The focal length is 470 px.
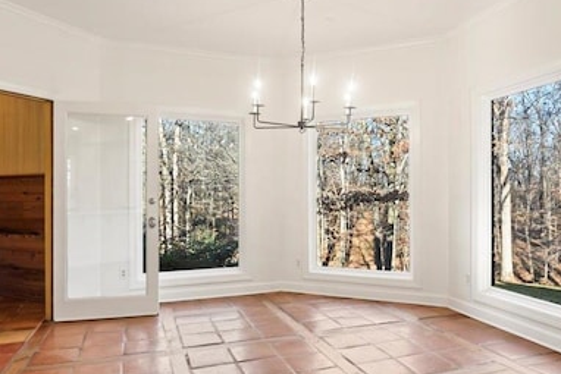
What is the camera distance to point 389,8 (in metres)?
3.80

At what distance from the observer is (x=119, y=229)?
4.43 metres

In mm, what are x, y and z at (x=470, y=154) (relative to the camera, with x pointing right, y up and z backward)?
(1690, 284, -4125)

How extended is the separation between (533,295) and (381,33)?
103 inches

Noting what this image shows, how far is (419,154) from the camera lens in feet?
15.1

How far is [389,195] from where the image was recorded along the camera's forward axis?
485 cm

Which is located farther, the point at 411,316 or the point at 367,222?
the point at 367,222

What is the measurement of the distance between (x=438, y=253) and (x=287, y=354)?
2.01 meters

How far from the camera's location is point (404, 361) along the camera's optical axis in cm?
305

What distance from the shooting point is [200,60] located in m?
4.99

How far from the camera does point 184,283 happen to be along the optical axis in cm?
488

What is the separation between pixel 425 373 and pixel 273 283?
2.56m

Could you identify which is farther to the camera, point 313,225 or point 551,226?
point 313,225

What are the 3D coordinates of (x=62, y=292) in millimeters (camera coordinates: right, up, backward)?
(-1897, -926, -4132)

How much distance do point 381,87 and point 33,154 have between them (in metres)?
3.49

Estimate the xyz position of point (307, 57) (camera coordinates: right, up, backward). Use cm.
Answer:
(30, 138, -507)

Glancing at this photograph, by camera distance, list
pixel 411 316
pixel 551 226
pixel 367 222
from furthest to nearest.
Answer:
pixel 367 222, pixel 411 316, pixel 551 226

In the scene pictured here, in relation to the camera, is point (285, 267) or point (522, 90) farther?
point (285, 267)

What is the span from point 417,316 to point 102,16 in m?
3.76

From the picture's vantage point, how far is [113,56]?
467 centimetres

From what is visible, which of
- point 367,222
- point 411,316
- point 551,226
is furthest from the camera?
point 367,222

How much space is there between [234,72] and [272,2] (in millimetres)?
1492

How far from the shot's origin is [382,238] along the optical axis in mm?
4884
